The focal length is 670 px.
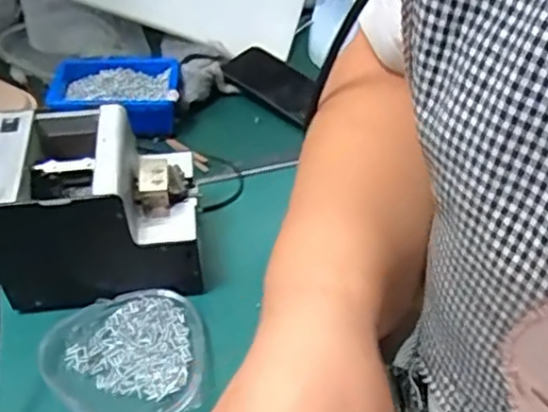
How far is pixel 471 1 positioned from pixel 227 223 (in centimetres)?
52.6

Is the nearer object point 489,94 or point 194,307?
point 489,94

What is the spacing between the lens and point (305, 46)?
95.7 centimetres

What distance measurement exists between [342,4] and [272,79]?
0.523 feet

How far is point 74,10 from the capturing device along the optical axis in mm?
1009

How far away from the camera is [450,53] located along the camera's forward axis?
9.19 inches

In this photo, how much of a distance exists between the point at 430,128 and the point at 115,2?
0.943 m

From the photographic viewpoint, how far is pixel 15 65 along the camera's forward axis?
0.914 metres

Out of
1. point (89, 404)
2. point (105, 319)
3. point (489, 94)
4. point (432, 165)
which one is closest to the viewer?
point (489, 94)

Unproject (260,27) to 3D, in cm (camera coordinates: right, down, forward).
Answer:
(-2.4, -33.5, 127.2)

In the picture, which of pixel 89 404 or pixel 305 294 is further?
pixel 89 404

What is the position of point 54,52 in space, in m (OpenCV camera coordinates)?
(-0.299, -0.208, 0.931)

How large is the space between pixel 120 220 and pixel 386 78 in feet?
1.043

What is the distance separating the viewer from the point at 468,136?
226 millimetres

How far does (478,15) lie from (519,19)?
0.016m

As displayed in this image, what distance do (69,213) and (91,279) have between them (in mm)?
92

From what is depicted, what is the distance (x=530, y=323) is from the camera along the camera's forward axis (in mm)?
222

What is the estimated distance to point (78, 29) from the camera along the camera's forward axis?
986 mm

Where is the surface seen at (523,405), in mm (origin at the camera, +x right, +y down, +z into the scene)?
(91, 73, 237)

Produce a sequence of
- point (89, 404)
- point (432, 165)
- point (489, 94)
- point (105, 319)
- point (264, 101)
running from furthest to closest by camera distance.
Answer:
1. point (264, 101)
2. point (105, 319)
3. point (89, 404)
4. point (432, 165)
5. point (489, 94)

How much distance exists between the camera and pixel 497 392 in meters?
0.248

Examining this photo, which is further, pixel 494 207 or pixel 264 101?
pixel 264 101

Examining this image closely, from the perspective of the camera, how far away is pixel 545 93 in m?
0.204
